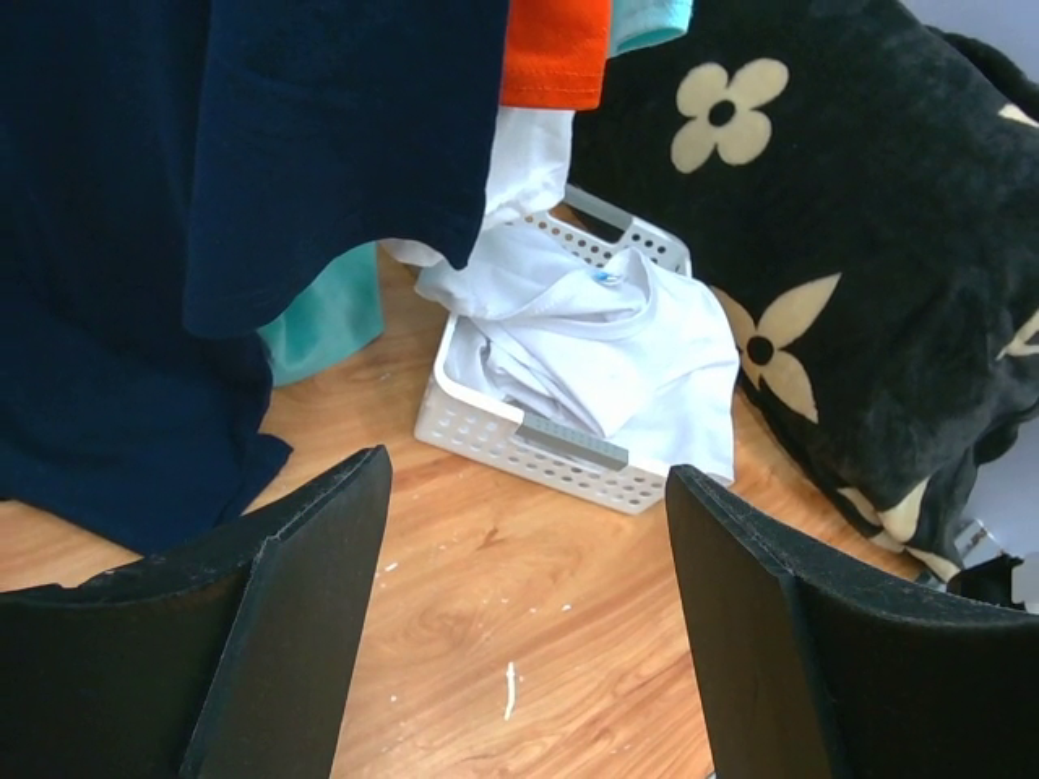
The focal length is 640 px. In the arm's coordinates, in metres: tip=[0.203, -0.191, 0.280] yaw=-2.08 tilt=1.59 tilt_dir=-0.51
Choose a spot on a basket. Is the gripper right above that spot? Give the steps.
Basket: pixel (466, 422)
Spot straight below the gripper: (322, 728)
Error right in the image ≈ 0.045 m
Error up in the image ≈ 0.183 m
Image right, in the arm's axes = (cos(yaw), sin(yaw)) = (cos(-2.08), sin(-2.08)) = (-0.487, -0.873)
Image up, in the arm's axes = (-sin(yaw), cos(yaw)) = (0.873, -0.487)
Move = error right * image right + error up * image up = 0.045 * (-0.487, -0.873) + 0.183 * (0.873, -0.487) = (0.138, -0.128) m
Goal = tip + move = (0.203, -0.191) + (0.138, -0.128) = (0.341, -0.319) m
Distance to move = sqrt(0.138^2 + (-0.128)^2) = 0.188 m
Lined up (within 0.02 m)? 0.188 >= 0.02, so no
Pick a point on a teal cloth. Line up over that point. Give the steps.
Teal cloth: pixel (333, 317)
Spot straight below the gripper: (322, 728)
Error right in the image ≈ -0.058 m
Error up in the image ≈ 0.274 m
Image right, in the arm's axes = (cos(yaw), sin(yaw)) = (cos(-2.08), sin(-2.08)) = (-0.487, -0.873)
Image up, in the arm's axes = (-sin(yaw), cos(yaw)) = (0.873, -0.487)
Move = error right * image right + error up * image up = -0.058 * (-0.487, -0.873) + 0.274 * (0.873, -0.487) = (0.267, -0.083) m
Goal = tip + move = (0.203, -0.191) + (0.267, -0.083) = (0.470, -0.274) m
Distance to move = sqrt(0.267^2 + (-0.083)^2) = 0.280 m
Lined up to begin with (within 0.02 m)? 0.280 >= 0.02, so no
